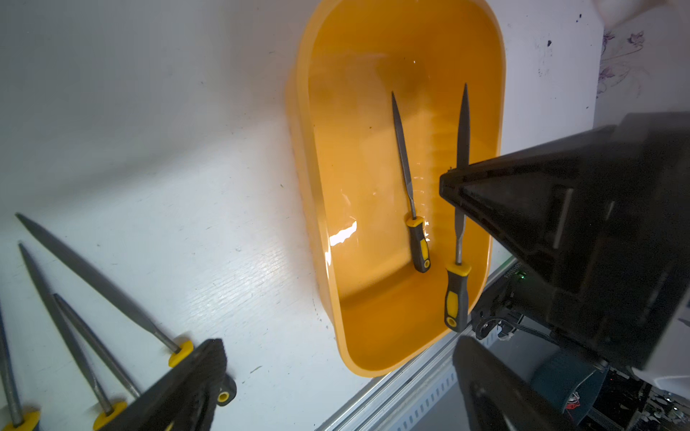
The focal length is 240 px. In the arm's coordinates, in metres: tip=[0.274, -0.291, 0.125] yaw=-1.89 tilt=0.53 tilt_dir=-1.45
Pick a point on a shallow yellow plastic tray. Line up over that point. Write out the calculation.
Shallow yellow plastic tray: at (413, 48)
Going straight down, the gripper lands at: (273, 246)
Gap right in the picture ≈ 0.123 m
Gap up in the picture ≈ 0.147 m
Picture right, in the arm's axes = (cos(yaw), sin(yaw)) = (cos(-1.89), sin(-1.89)) = (-0.314, -0.949)
Picture up, in the arm's axes = (-sin(yaw), cos(yaw)) = (0.949, -0.314)
Move = gap right × picture right + gap up × picture up = 0.123 × (-0.314, -0.949) + 0.147 × (0.949, -0.314) = (0.101, -0.163) m
Goal = tip + move = (0.274, -0.291) + (0.101, -0.163) = (0.375, -0.454) m
Length of the move = √(0.101² + (-0.163)²) = 0.192 m
Lined up to begin with (within 0.02 m)? 0.192 ≥ 0.02, so no
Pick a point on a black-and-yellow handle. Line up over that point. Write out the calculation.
Black-and-yellow handle: at (415, 223)
Going straight down, the gripper lands at: (273, 246)
Gap right in the picture ≈ 0.139 m
Gap up in the picture ≈ 0.002 m
Picture right, in the arm's axes = (cos(yaw), sin(yaw)) = (cos(-1.89), sin(-1.89)) = (-0.314, -0.949)
Picture up, in the arm's axes = (-sin(yaw), cos(yaw)) = (0.949, -0.314)
Move = gap right × picture right + gap up × picture up = 0.139 × (-0.314, -0.949) + 0.002 × (0.949, -0.314) = (-0.042, -0.133) m
Goal = tip + move = (0.274, -0.291) + (-0.042, -0.133) = (0.232, -0.424) m
Length of the move = √((-0.042)² + (-0.133)²) = 0.139 m
Lined up to begin with (within 0.02 m)? 0.139 ≥ 0.02, so no
